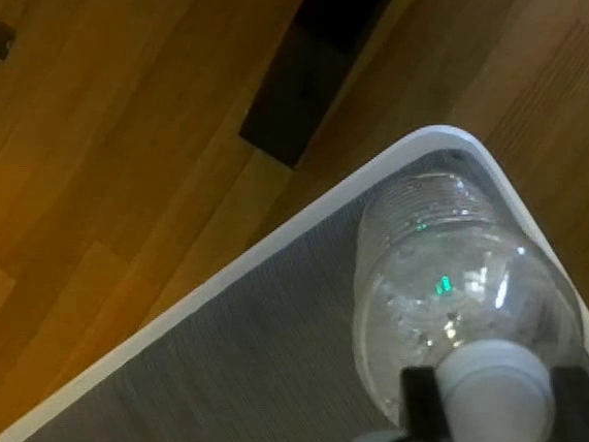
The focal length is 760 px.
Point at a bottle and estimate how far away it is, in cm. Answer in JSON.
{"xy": [468, 309], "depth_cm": 17.9}
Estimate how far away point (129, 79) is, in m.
0.96
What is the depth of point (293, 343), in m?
0.48
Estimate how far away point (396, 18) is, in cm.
92.6
